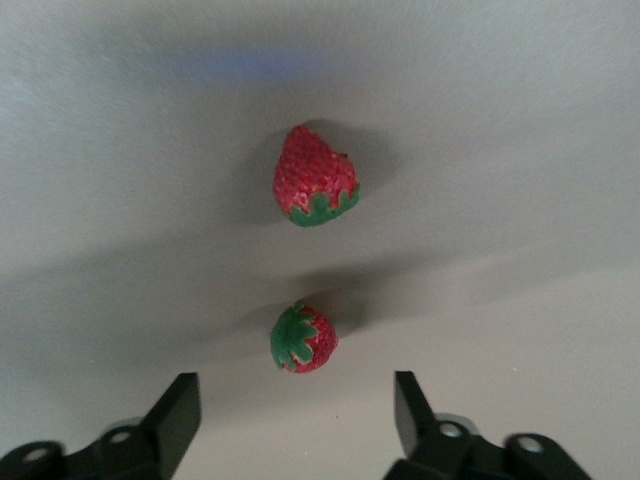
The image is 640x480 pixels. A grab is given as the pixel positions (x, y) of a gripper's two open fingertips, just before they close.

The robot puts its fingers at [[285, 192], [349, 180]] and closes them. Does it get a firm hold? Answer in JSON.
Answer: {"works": false, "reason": "too_narrow"}

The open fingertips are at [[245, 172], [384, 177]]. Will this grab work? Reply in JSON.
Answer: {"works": true}

